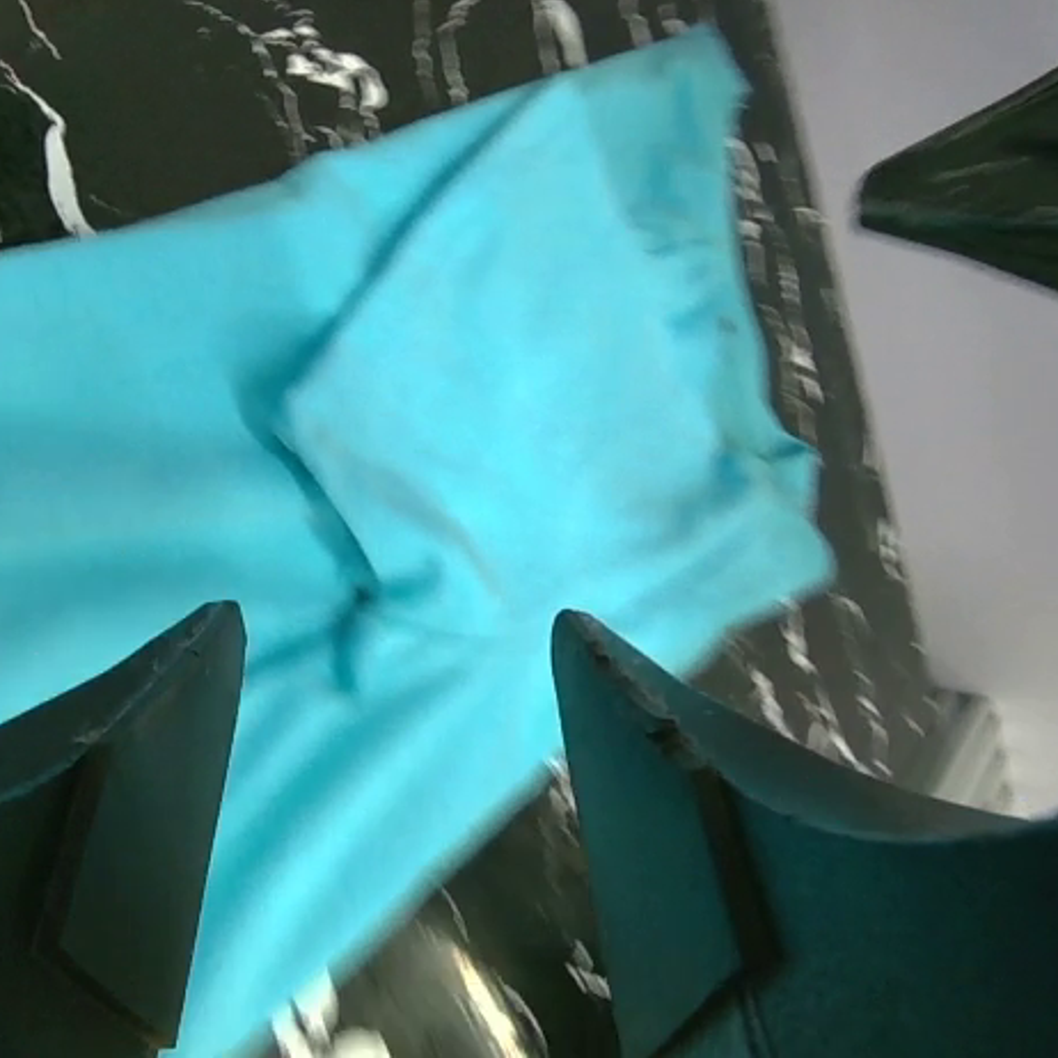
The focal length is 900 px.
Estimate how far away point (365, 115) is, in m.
0.262
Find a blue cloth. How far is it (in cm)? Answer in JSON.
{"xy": [417, 395], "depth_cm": 25.5}
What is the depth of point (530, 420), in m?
0.288
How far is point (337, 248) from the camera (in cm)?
24.4
